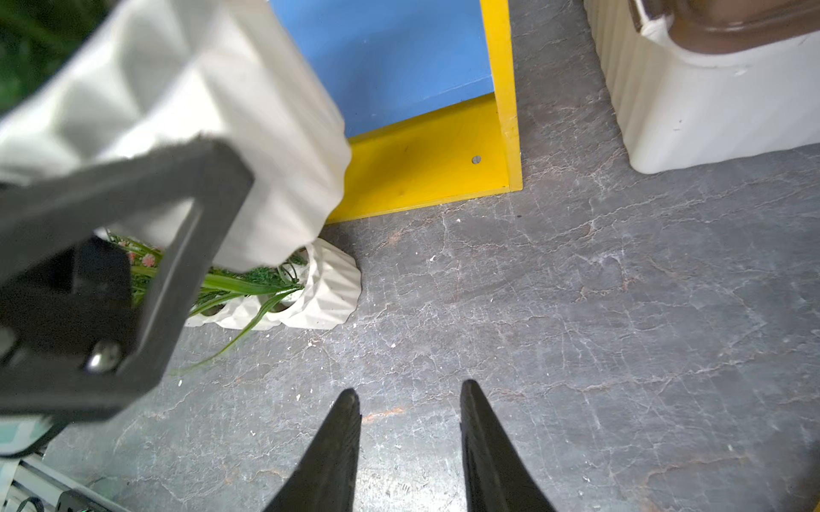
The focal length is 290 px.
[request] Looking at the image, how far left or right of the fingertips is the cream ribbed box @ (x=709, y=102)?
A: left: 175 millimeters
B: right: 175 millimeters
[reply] B
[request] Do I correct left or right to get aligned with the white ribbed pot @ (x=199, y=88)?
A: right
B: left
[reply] B
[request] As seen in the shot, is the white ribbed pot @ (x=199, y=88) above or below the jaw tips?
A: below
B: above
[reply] B
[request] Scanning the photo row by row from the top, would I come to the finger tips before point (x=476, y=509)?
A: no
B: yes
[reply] B
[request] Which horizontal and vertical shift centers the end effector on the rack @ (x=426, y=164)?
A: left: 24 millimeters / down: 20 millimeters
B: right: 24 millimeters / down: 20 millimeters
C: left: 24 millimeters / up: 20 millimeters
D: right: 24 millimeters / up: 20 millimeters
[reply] D
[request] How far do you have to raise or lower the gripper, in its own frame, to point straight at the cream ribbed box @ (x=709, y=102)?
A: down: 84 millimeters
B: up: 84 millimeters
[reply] B
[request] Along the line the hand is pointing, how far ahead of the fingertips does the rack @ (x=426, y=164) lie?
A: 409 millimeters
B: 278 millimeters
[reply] B
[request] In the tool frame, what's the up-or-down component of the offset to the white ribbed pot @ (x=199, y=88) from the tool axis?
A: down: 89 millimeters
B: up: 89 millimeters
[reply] B
